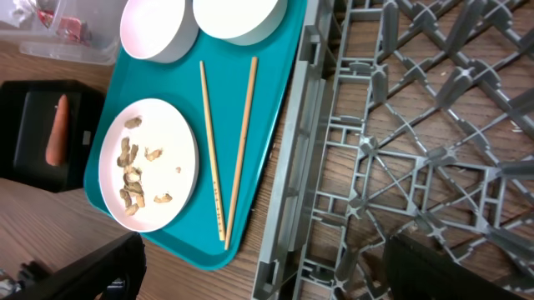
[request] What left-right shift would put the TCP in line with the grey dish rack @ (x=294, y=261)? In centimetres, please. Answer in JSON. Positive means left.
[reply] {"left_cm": -3.0}
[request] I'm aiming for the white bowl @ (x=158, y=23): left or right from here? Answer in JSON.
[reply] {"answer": "left"}
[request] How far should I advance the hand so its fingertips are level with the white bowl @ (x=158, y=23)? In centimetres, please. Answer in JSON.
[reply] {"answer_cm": 34.4}
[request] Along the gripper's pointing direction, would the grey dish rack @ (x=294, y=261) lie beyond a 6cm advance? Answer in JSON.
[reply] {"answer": true}
